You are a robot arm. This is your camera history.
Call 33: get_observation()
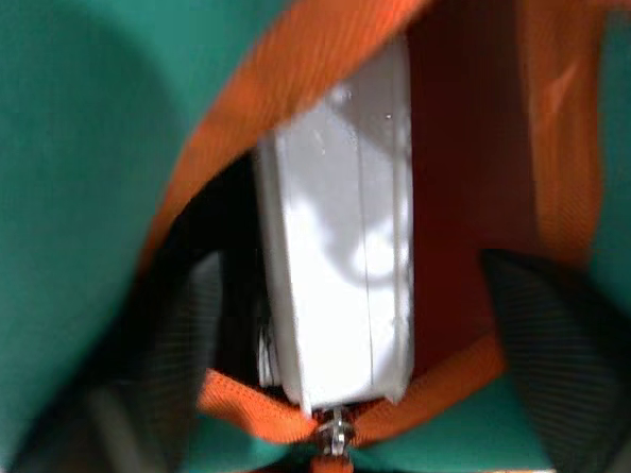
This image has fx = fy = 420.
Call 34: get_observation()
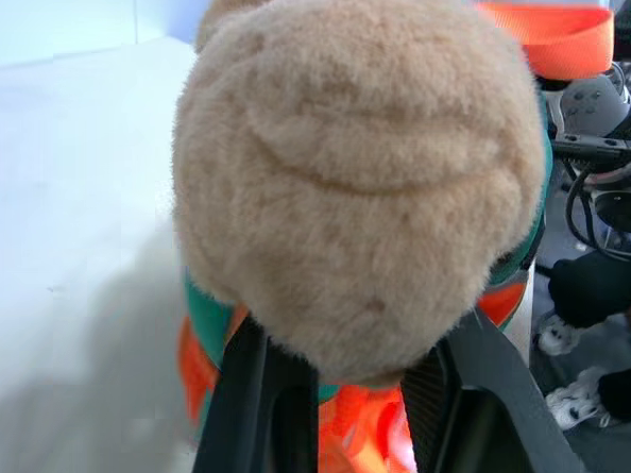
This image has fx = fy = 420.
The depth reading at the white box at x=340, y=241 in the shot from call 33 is 82mm.
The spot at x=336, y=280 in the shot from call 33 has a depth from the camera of 85mm.
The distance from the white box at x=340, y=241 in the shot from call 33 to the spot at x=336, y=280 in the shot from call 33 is 8mm.
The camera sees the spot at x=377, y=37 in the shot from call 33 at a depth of 62mm.
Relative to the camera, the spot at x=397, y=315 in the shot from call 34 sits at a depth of 57mm.
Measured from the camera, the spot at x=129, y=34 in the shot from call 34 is 663mm away.
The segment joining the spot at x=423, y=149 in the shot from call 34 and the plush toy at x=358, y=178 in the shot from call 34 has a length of 9mm.
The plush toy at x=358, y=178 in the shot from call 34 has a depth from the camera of 56mm.
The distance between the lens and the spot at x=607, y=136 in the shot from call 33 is 67mm.
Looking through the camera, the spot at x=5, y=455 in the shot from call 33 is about 64mm away.
